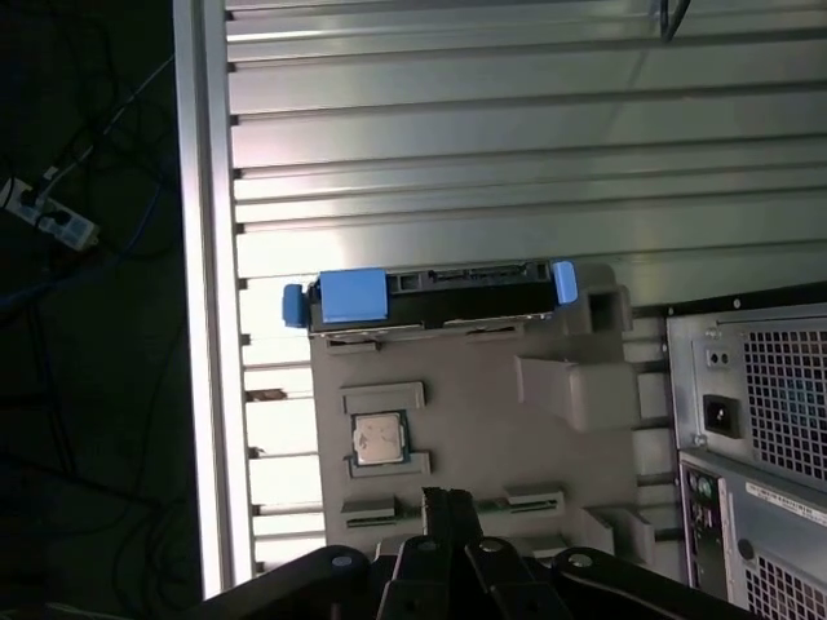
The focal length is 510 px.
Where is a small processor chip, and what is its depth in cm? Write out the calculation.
Pixel: (377, 441)
Edges: (354, 441), (405, 436)
Apparent size = sqrt((405 - 354)^2 + (441 - 436)^2) = 51 px
Actual size: about 3.5 cm
Distance = focal length * actual size / apparent size = 510 * 3.5 / 51 = 35.0 cm
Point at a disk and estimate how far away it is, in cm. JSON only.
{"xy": [433, 295], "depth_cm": 20.8}
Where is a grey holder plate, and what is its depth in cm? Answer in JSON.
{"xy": [478, 389], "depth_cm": 35.4}
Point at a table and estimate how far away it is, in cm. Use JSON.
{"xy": [517, 129], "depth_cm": 37.0}
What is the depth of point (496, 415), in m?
0.354
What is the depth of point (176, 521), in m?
1.142
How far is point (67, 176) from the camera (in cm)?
116.8
